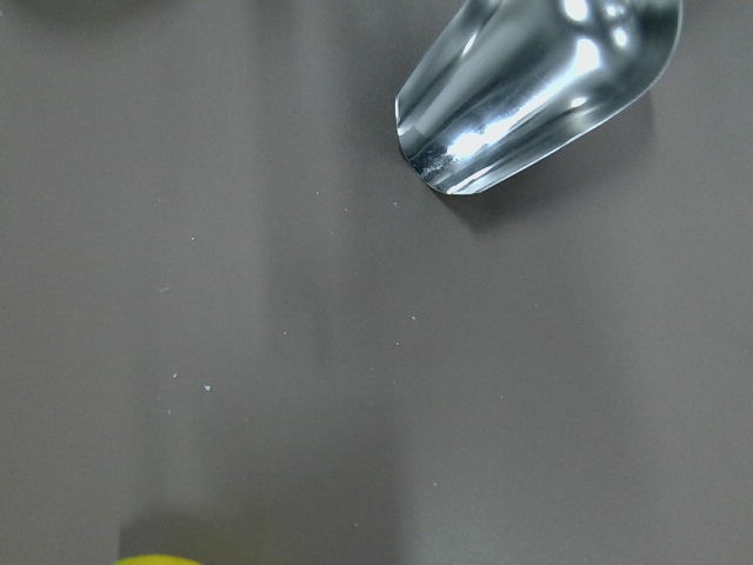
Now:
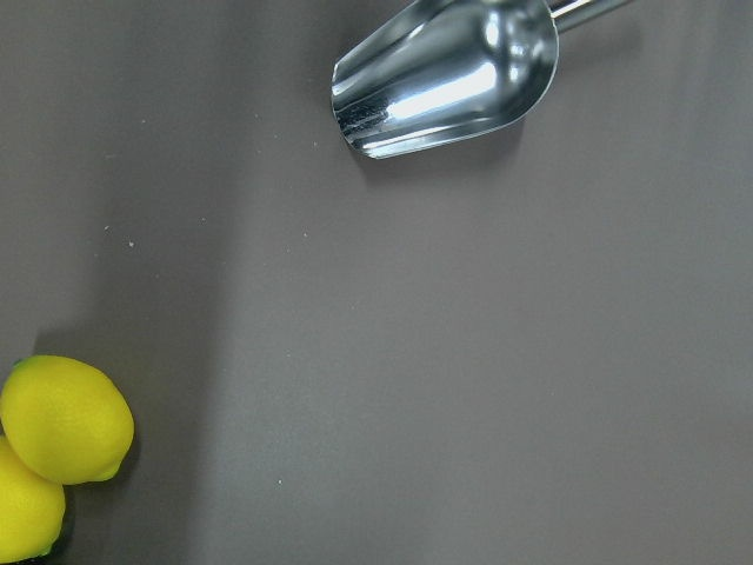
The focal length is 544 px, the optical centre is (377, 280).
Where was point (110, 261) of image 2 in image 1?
[187, 415]
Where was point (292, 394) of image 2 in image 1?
[452, 535]
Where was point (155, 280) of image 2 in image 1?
[245, 425]
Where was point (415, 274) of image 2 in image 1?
[567, 329]
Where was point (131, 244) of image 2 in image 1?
[207, 387]
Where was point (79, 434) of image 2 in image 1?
out of view
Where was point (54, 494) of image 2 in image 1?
out of view
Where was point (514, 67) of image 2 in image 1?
[620, 30]
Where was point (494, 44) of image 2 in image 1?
[583, 14]
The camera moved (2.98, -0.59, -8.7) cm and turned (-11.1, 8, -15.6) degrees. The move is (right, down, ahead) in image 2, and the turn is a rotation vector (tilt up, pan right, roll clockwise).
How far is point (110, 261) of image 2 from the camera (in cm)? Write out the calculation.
Same point in image 1: (187, 415)
Lens distortion: small
Corrected for the turn = (187, 415) rotated by (11.1, -8, 15.6) degrees = (85, 245)
Parallax in x = 85 − 110 = -25 px
Pixels from centre = 85 − 377 = -292 px
Depth = (focal length × move right − pixels from centre × move ahead) / parallax = (544 × 2.98 − (-292) × (-8.7)) / (-25) = (1621.12 − 2540.4) / (-25) = -919.28 / (-25) = 36.8 cm
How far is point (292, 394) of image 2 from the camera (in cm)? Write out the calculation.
Same point in image 1: (452, 535)
Lens distortion: small
Corrected for the turn = (452, 535) rotated by (11.1, -8, 15.6) degrees = (321, 416)
Parallax in x = 321 − 292 = 29 px
Pixels from centre = 321 − 377 = -56 px
Depth = (focal length × move right − pixels from centre × move ahead) / parallax = (544 × 2.98 − (-56) × (-8.7)) / 29 = (1621.12 − 487.2) / 29 = 1133.92 / 29 = 39.1 cm
